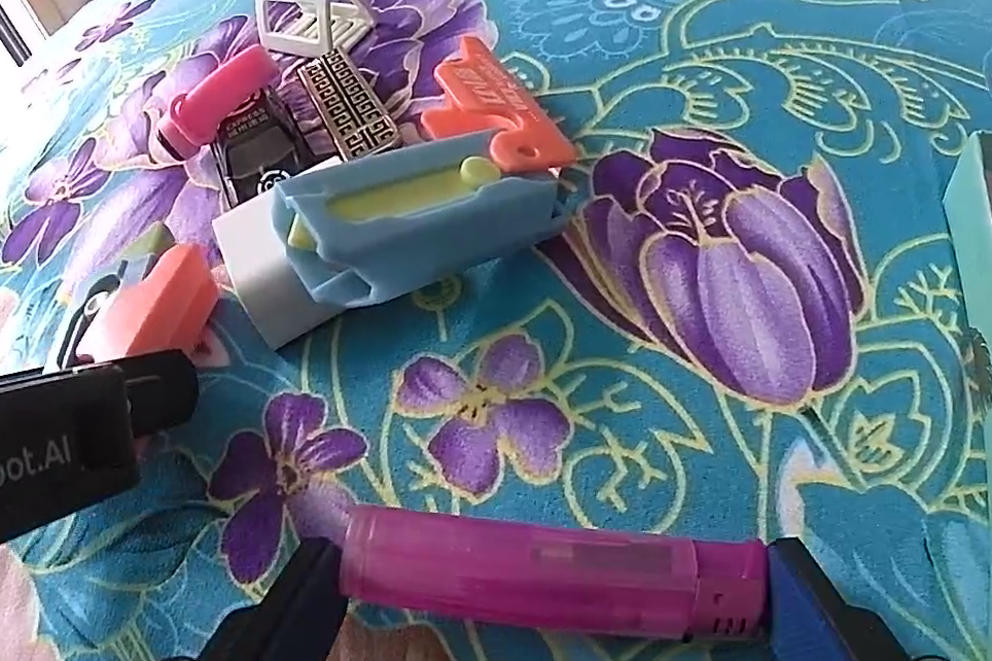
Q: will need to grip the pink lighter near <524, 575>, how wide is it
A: Maybe 1.9 centimetres.
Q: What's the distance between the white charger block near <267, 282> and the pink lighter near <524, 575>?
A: Best guess: 9.7 centimetres.
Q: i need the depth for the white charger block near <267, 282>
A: The white charger block near <267, 282> sits about 14.7 centimetres away.
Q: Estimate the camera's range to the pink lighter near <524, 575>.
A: About 10.9 centimetres.
